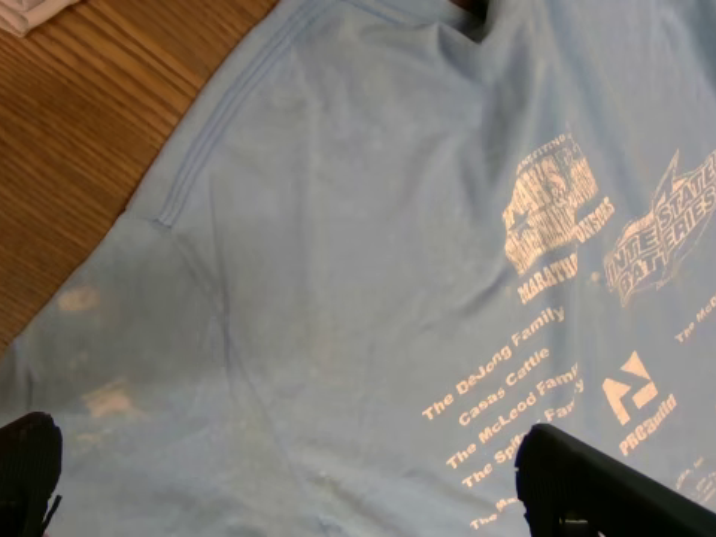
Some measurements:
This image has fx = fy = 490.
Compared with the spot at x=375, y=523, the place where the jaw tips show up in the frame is higher.
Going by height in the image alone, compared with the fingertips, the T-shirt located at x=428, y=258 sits higher.
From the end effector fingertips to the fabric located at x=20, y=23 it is 213 mm.
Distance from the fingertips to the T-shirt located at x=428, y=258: 197 mm.
